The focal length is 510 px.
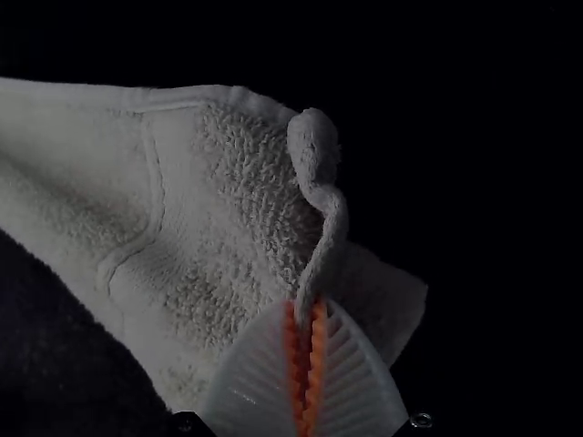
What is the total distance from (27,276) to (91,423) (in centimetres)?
10.4

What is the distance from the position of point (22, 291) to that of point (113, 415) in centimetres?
11.1

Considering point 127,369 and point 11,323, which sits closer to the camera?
point 127,369

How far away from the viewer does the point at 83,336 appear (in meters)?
0.238

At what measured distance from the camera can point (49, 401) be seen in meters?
0.246

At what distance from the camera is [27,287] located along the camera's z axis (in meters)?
0.269

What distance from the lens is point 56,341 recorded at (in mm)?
249

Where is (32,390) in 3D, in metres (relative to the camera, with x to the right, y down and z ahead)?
(-0.166, 0.101, 0.255)

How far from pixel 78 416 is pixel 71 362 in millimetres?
31

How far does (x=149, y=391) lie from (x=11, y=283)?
0.471ft

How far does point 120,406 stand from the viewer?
0.719 feet

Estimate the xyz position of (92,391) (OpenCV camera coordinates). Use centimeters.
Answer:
(-10.7, 8.5, 23.0)

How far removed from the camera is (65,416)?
0.237 metres

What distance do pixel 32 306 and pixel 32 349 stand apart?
0.027 meters

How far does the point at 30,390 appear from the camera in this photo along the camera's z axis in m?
0.256

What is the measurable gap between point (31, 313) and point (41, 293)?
0.018m

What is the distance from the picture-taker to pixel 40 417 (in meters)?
0.248

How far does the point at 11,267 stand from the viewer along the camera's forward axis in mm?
282

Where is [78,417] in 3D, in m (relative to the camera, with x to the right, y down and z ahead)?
(-0.120, 0.104, 0.232)
